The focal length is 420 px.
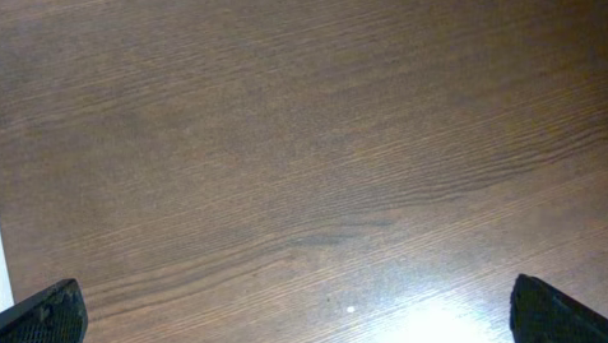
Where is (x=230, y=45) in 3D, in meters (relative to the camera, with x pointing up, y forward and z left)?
(0.119, 0.381, 0.070)

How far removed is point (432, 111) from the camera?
0.41 m

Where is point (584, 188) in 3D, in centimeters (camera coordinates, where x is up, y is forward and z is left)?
(-1.6, 43.4, -28.5)

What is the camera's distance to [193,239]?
356 mm

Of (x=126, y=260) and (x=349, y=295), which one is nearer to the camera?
(x=126, y=260)

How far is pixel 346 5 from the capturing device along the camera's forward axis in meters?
0.41

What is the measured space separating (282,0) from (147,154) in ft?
0.64

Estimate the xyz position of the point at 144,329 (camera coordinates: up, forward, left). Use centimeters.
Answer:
(-13.1, 34.2, 13.2)

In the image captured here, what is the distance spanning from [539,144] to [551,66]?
8.7cm

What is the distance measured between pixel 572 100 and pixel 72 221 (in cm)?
50.3

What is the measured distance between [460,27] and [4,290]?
1.572 feet

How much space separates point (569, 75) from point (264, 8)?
1.080ft

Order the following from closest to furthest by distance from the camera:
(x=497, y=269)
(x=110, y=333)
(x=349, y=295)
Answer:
(x=110, y=333)
(x=349, y=295)
(x=497, y=269)

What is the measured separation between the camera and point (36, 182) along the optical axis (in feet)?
1.10

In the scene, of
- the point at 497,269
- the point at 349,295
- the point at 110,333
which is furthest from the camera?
the point at 497,269

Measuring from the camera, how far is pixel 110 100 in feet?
1.16

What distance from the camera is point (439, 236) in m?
0.40

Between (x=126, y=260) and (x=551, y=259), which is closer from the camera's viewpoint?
(x=126, y=260)

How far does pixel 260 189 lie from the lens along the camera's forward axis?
37.2cm

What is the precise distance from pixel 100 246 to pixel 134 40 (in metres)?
0.18

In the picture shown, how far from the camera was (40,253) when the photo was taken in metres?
0.33

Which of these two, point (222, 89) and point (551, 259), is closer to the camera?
point (222, 89)

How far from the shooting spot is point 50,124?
0.34 m
